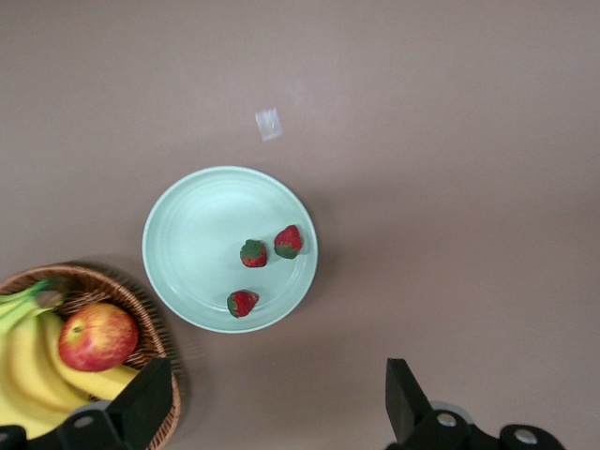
Please report the distance between the lens and the small pale tag at (270, 124). Give it in cm. Return JSON. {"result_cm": 41}
Camera-to-brown wicker basket at (112, 285) range (cm)? Return JSON. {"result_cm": 41}
Is the surface at (46, 357) out past 20 centimeters from the camera? Return JSON. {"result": true}
How far is the surface at (330, 382) from the brown wicker basket at (112, 285) (cm)? Return JSON. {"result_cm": 30}
Kindly provide the distance between the surface at (47, 127) and the red apple at (97, 337). Give it in cm. Return JSON. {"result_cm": 24}
